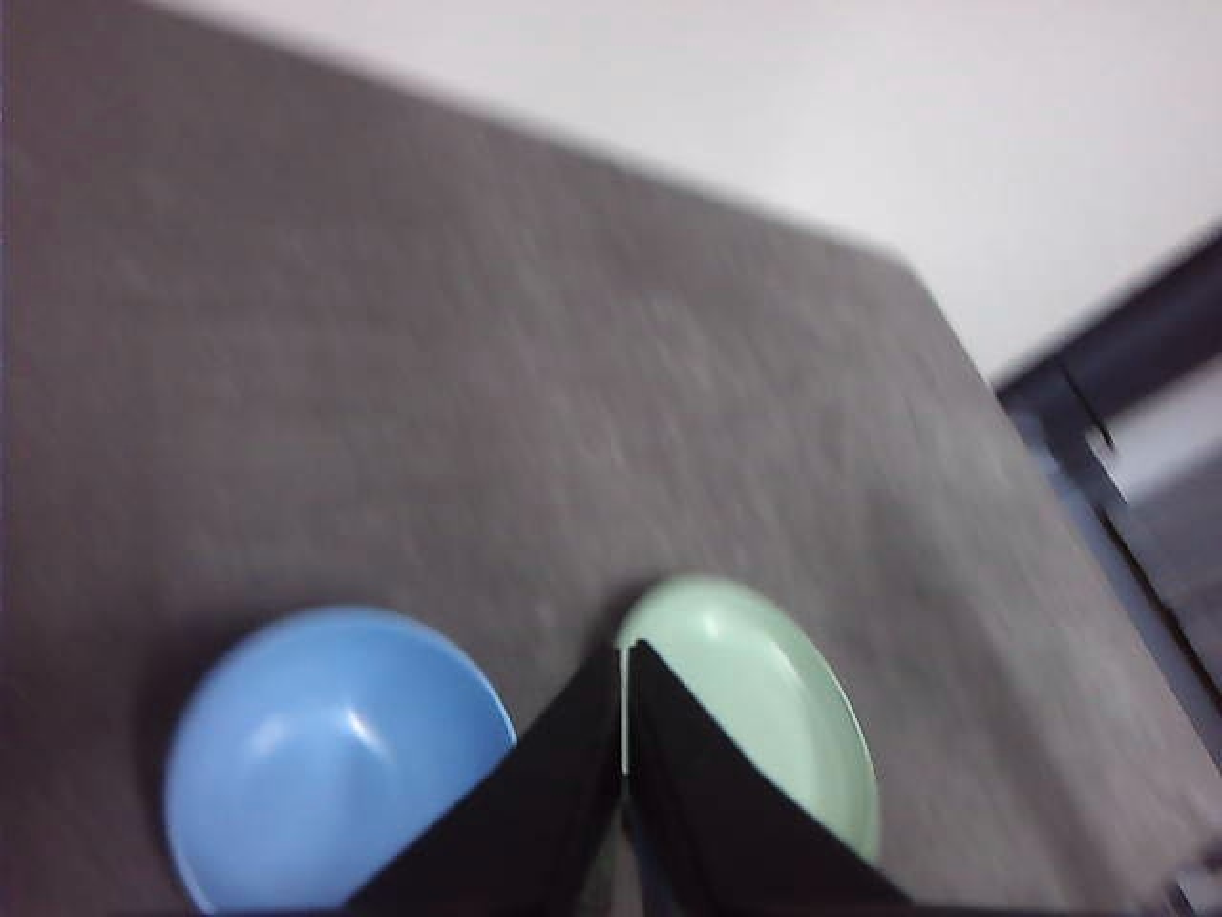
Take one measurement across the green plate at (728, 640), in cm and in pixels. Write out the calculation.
Real size ~ 18.8 cm
Edge pixels: (655, 589), (875, 783)
Size in pixels = sqrt((875 - 655)**2 + (783 - 589)**2) = 293 px
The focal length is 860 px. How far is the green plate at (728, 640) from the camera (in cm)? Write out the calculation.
Distance = focal length * real size / size in pixels = 860 * 18.8 / 293 = 55.2 cm
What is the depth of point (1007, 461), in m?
1.029
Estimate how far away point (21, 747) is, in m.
0.318
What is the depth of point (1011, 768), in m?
0.683
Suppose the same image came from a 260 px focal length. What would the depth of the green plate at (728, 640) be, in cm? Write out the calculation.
Distance = focal length * real size / size in pixels = 260 * 18.8 / 293 = 16.7 cm
